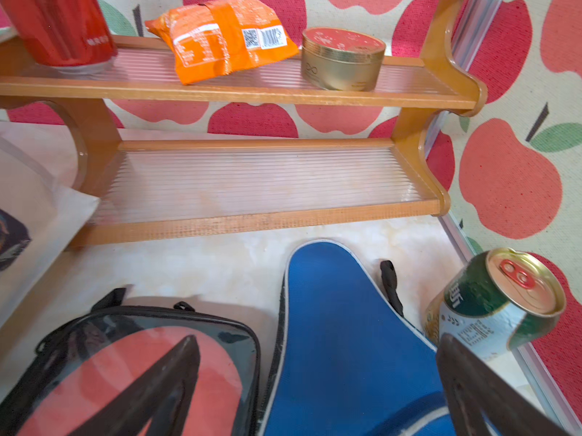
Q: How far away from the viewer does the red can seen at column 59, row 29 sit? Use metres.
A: Close to 0.227 metres.
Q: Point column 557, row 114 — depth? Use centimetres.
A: Depth: 26.8 centimetres.
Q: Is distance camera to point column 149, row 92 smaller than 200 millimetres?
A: No
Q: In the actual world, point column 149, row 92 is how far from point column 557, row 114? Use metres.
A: I get 0.462 metres.
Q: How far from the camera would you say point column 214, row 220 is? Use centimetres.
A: I'd estimate 32.2 centimetres.
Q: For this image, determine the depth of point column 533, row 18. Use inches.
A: The depth is 11.4 inches.
